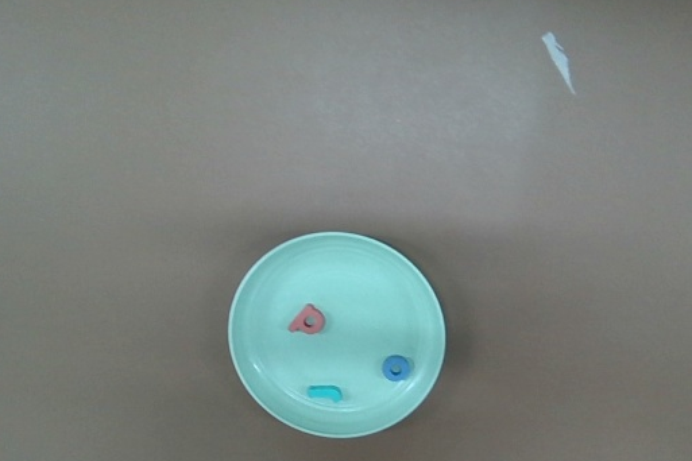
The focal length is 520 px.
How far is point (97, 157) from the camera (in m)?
0.475
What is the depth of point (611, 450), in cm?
52.3
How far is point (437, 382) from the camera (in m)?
0.513
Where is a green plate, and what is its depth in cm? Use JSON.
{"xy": [379, 308], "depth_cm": 49.4}
